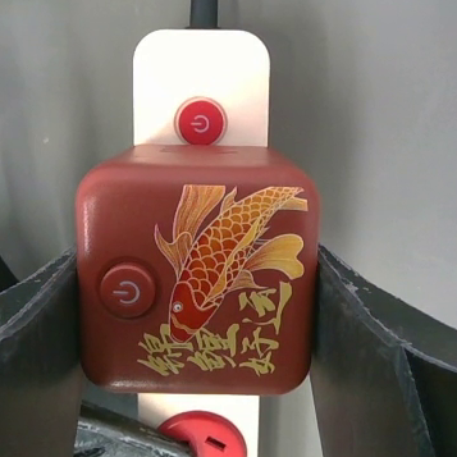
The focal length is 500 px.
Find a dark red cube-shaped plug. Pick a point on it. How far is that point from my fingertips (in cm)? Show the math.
Where the fingertips would meet: pixel (199, 251), depth ≈ 14.9 cm
Dark red cube-shaped plug: pixel (196, 236), depth ≈ 11.0 cm
Forward = object depth - fingertip depth = 11.0 - 14.9 = -3.9 cm
Right of the fingertips ≈ 0.0 cm
Down from the fingertips ≈ -0.9 cm
Distance = sqrt(forward^2 + right^2 + down^2) = sqrt((-3.9)^2 + 0.0^2 + (-0.9)^2) = 4.0 cm
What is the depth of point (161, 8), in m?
0.199
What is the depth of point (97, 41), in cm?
20.8
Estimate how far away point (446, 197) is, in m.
0.182
